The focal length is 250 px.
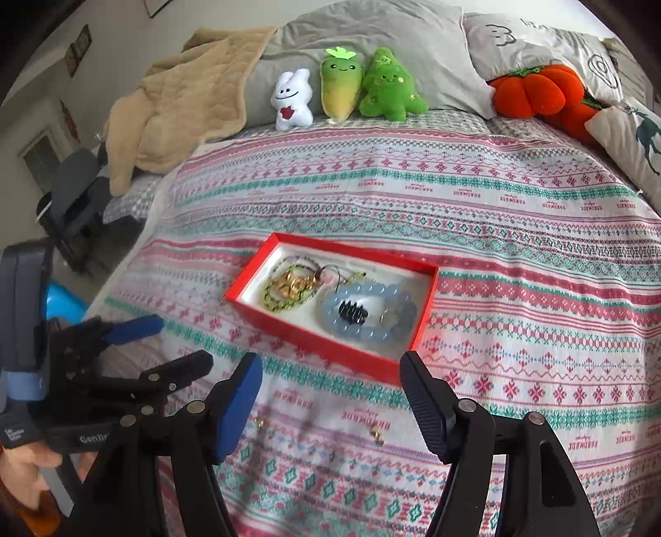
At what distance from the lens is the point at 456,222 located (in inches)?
11.34

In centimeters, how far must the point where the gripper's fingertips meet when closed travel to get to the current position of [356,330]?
6.7

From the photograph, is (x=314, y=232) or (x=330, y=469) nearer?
(x=330, y=469)

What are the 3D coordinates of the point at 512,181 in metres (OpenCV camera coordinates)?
(0.268, -0.161, 0.282)

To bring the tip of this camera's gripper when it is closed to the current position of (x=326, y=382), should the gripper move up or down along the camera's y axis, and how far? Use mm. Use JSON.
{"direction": "down", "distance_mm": 46}

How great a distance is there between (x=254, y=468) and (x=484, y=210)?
39.6 cm

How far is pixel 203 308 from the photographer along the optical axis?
288 mm

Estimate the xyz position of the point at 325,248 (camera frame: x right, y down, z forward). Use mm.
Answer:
(-6, -42, 250)

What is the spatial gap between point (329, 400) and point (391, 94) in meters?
0.609

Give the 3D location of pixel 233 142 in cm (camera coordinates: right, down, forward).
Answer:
(-24.3, -36.6, 52.0)

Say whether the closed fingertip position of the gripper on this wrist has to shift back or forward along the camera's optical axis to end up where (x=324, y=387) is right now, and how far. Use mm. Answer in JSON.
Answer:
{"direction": "forward", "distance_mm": 85}

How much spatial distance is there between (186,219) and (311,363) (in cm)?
40.1

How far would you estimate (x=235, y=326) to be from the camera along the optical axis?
276 millimetres

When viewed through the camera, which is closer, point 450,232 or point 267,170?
point 450,232

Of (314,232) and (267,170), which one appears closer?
(314,232)

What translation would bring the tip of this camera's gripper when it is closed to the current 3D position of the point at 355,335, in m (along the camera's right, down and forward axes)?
(0.017, -0.002, 0.064)

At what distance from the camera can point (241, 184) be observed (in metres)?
0.452

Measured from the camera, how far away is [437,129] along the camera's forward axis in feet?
1.220

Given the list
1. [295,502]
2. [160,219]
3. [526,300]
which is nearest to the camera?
[295,502]

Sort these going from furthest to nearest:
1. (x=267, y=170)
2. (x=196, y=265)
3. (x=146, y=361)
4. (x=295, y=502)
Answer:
1. (x=267, y=170)
2. (x=196, y=265)
3. (x=146, y=361)
4. (x=295, y=502)

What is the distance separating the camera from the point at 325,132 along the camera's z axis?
0.435 m

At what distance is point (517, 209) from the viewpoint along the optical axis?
0.887 feet

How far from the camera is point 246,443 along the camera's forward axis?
0.640 feet

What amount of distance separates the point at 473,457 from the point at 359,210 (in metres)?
0.307

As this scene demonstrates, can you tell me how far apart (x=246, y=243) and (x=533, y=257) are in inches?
14.52

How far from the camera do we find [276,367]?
9.23 inches

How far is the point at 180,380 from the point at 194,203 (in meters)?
0.487
